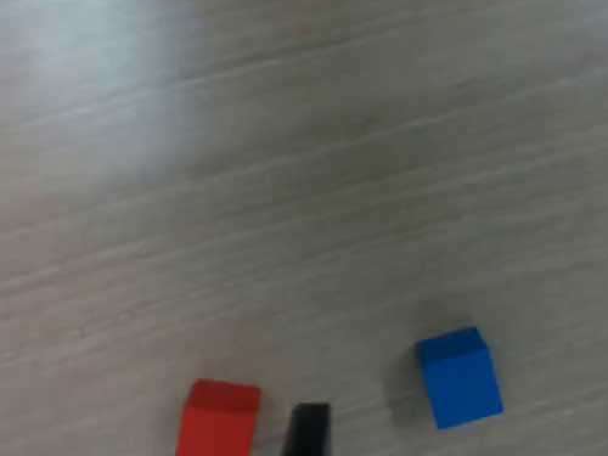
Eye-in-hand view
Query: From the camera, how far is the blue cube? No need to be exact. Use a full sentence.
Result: In camera coordinates, the blue cube has a depth of 27 centimeters.
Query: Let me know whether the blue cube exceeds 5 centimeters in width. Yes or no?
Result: no
